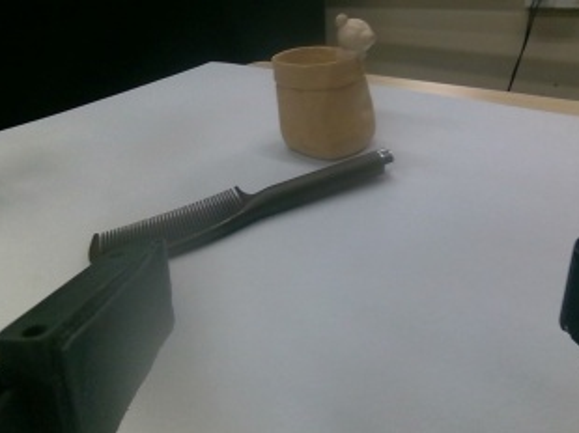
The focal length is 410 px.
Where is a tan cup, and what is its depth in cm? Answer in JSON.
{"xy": [327, 116], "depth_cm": 32.0}
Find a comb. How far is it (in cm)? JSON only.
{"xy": [198, 223], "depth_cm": 27.4}
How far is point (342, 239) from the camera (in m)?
0.255
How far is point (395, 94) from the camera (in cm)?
46.4
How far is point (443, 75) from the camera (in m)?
1.561
